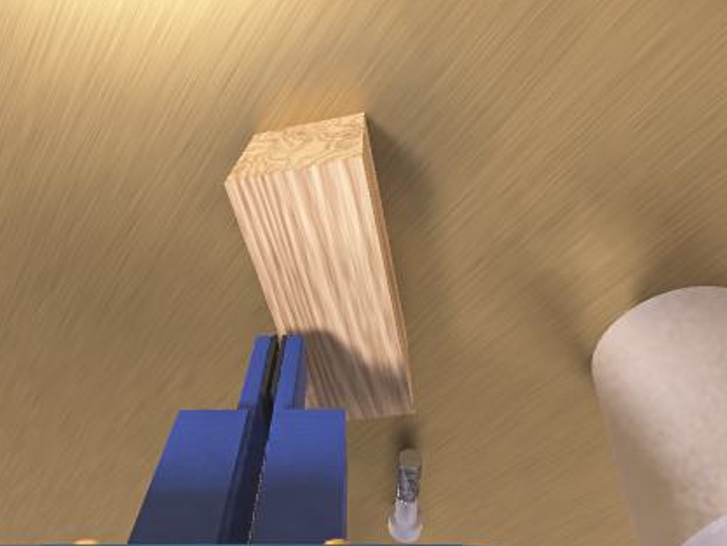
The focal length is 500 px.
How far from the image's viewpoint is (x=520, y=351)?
0.613 ft

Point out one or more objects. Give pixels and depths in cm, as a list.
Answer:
- bolt (407, 499): 21.8 cm
- block (326, 262): 12.4 cm

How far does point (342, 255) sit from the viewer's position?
12.3cm

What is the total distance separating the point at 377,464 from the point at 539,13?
0.184m

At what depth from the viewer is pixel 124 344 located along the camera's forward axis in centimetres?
18.8

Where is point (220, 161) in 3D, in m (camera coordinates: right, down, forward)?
(-0.043, -0.033, 0.148)

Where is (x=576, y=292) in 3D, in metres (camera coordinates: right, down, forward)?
(0.072, 0.007, 0.172)

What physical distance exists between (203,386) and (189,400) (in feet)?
0.036

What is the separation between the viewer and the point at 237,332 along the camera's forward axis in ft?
0.602

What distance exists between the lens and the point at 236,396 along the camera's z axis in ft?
0.663

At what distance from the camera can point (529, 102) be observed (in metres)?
0.138

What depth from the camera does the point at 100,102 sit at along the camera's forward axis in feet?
0.456

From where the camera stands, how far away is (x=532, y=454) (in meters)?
0.218
